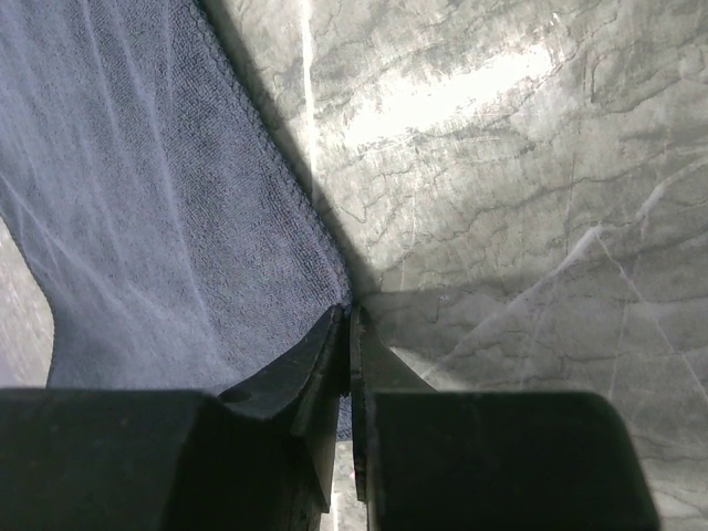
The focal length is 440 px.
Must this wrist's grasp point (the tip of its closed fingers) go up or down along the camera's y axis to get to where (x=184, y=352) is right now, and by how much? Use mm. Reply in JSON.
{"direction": "down", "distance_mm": 29}

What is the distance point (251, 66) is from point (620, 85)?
4.19 inches

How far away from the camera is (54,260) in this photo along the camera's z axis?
295 millimetres

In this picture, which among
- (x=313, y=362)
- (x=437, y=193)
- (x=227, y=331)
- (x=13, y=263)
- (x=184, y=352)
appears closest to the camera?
(x=313, y=362)

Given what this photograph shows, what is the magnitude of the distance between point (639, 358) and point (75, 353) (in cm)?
37.4

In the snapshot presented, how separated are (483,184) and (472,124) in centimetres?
1.5

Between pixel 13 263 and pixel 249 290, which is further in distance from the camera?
pixel 13 263

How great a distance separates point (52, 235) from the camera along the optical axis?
0.282 meters

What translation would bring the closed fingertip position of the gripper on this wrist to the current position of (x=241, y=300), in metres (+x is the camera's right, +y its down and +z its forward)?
(-0.044, -0.003, 0.030)

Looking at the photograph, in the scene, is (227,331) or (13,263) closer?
(227,331)

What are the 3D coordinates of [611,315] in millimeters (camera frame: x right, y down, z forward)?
(59, 12, 102)

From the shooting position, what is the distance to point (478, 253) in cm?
11.6

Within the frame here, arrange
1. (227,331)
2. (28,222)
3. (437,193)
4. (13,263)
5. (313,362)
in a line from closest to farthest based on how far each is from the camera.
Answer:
(313,362), (437,193), (227,331), (28,222), (13,263)

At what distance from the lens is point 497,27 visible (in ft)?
0.309

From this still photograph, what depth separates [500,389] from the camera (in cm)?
12.8

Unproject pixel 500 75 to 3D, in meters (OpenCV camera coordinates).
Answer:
(0.031, -0.042, 0.097)

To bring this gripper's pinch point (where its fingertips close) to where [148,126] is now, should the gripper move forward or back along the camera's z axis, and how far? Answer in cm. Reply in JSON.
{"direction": "forward", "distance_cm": 2.4}

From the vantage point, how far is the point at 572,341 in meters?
0.110

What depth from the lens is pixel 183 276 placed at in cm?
19.9

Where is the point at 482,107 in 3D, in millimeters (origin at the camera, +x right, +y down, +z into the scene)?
(28, -37, 102)

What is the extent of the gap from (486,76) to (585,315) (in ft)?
0.203

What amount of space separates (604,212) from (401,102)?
0.056 meters

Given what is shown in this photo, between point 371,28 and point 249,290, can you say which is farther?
point 249,290

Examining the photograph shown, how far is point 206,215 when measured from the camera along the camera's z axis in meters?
0.172

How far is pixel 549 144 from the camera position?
97 mm

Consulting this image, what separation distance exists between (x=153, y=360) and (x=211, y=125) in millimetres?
171

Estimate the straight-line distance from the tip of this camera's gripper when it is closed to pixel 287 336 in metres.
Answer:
0.034
